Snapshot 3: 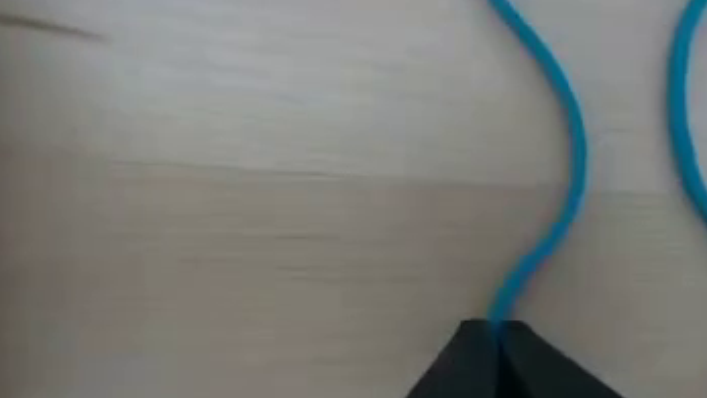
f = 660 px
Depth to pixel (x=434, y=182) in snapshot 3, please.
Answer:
I'd estimate 10.0 cm.
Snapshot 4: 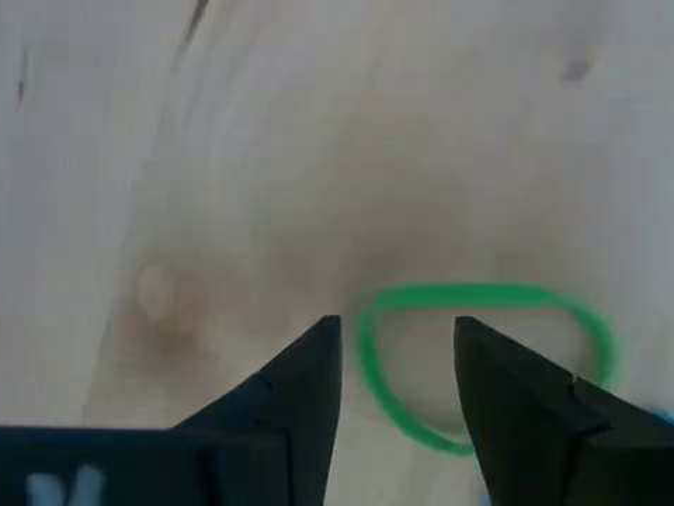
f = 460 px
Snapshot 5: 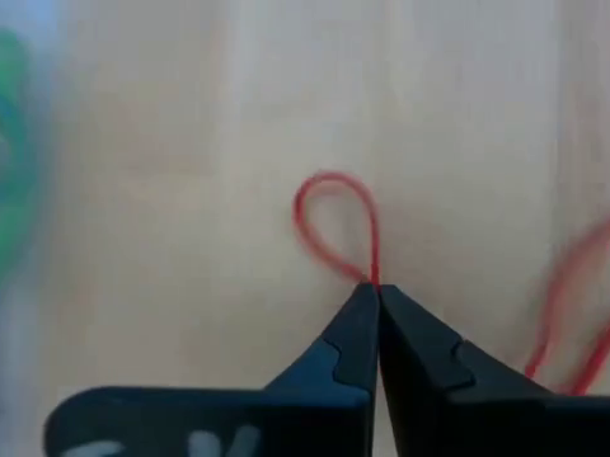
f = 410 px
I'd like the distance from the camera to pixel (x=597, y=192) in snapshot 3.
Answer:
About 9.5 cm from the camera.
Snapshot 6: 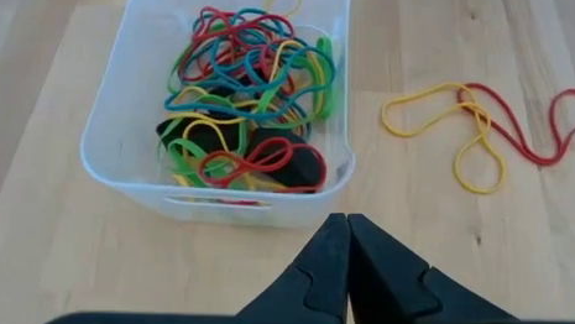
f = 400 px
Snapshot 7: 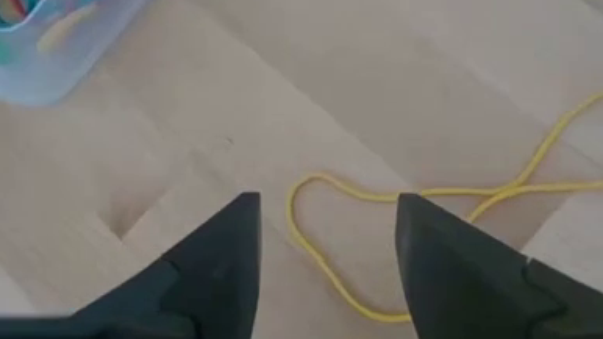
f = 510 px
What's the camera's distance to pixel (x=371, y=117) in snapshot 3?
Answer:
About 10.1 cm from the camera.
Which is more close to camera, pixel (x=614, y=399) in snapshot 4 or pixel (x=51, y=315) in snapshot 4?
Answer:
Pixel (x=614, y=399) in snapshot 4 is closest.
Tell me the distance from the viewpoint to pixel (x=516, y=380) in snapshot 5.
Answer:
Pixel (x=516, y=380) in snapshot 5 sits about 5.8 cm away.
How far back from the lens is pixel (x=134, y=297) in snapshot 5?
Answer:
Its depth is about 12.2 cm.
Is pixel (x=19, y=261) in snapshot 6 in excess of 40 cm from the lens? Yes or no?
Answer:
no
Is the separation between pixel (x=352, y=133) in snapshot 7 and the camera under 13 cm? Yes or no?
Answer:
no
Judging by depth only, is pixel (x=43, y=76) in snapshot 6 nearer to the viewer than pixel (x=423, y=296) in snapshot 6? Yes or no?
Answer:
no
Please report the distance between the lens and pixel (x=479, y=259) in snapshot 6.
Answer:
The camera is 25.5 cm from pixel (x=479, y=259) in snapshot 6.
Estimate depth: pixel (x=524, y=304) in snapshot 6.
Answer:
Around 24.3 cm.
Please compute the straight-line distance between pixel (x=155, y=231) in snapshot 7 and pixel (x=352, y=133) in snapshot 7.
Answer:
About 8.9 cm, straight-line.
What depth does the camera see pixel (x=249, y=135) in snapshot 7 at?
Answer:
Depth: 20.4 cm.
